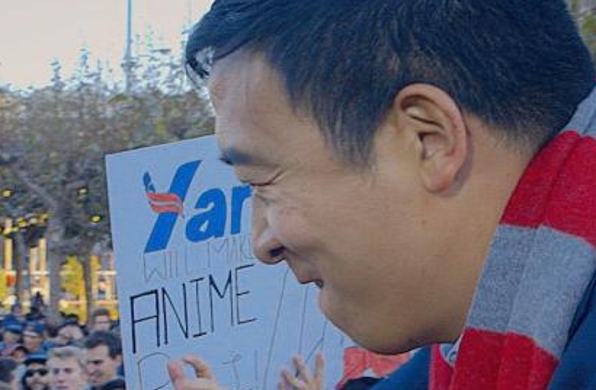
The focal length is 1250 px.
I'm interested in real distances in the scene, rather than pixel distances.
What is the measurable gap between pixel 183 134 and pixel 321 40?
17658 millimetres

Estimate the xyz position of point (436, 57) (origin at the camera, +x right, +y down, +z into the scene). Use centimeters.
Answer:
(16, -16, 147)

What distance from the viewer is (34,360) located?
38.2ft

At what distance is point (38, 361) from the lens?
11555 millimetres

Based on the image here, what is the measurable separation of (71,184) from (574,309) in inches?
861

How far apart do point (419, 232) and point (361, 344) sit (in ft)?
0.63

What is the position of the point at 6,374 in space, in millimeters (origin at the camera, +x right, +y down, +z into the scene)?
(-2463, 1516, 10392)

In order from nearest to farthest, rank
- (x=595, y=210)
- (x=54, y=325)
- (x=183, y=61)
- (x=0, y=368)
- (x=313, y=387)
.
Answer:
(x=595, y=210) → (x=183, y=61) → (x=313, y=387) → (x=0, y=368) → (x=54, y=325)

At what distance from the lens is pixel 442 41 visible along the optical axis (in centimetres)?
148

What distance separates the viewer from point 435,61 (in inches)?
58.0

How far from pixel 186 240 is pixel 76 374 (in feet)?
14.5

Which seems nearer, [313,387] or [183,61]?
[183,61]

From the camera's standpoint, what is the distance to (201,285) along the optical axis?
5.16 meters

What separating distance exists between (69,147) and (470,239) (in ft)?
71.5

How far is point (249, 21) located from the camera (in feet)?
5.05

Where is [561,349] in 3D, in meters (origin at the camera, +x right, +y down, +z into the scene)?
(0.27, 0.16, 1.32)

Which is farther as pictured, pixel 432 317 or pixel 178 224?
pixel 178 224

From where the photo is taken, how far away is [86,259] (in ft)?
82.5

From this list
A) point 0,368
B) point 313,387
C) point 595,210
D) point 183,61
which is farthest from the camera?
point 0,368

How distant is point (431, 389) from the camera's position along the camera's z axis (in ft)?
5.50

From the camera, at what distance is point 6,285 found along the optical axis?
4899cm

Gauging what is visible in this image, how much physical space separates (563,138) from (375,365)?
3614 millimetres

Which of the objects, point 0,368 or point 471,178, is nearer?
point 471,178
